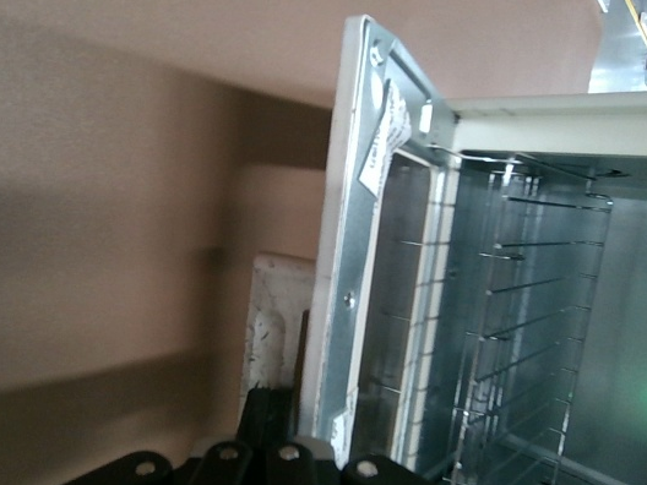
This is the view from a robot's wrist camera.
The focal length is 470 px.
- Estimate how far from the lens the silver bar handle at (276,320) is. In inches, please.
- Its depth is about 6.2 inches.
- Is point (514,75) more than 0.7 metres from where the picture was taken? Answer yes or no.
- No
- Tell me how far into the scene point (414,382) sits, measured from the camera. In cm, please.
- That's 28.3 centimetres.
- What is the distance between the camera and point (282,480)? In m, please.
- Looks like 0.095 metres.
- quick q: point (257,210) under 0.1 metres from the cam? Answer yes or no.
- No
